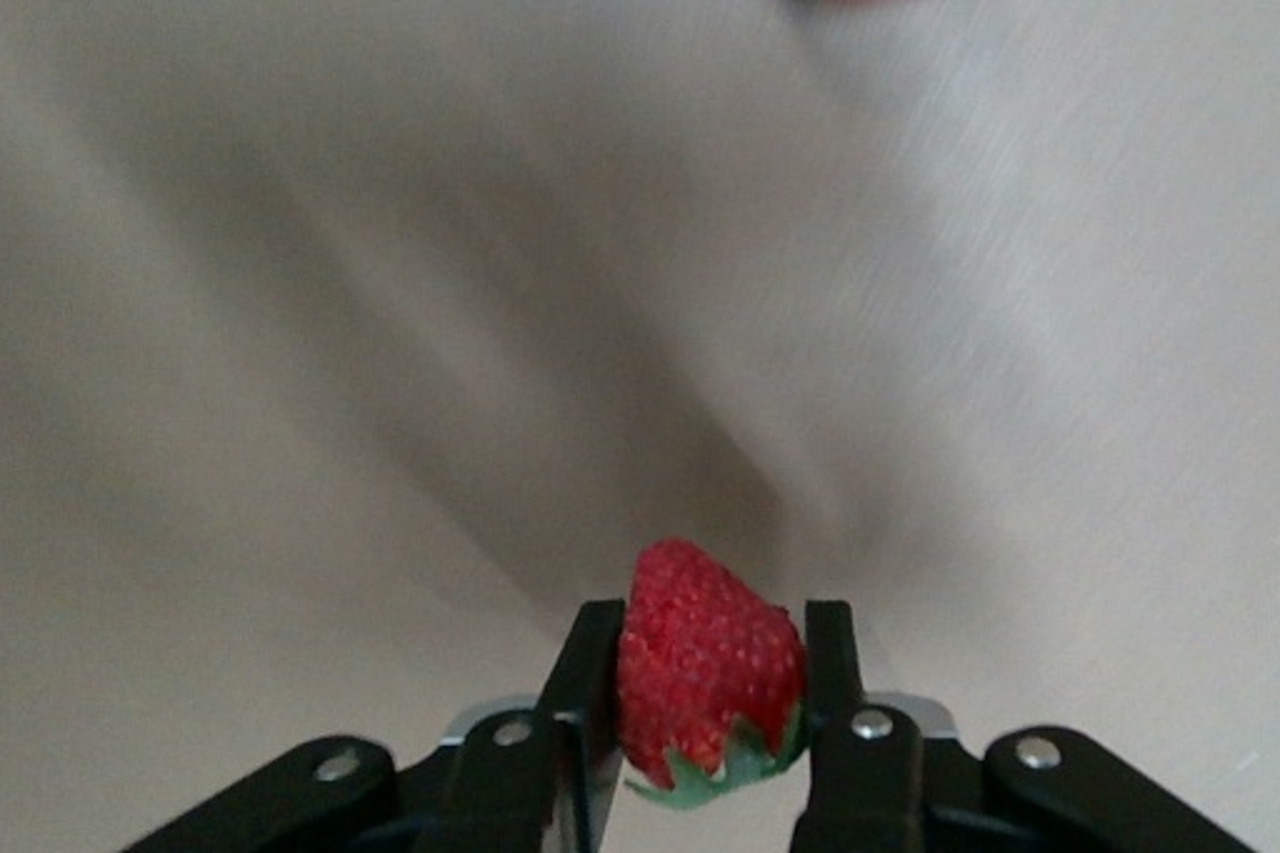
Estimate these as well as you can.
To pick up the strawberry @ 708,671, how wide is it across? 0.024 metres
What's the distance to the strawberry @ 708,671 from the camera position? 0.122 metres
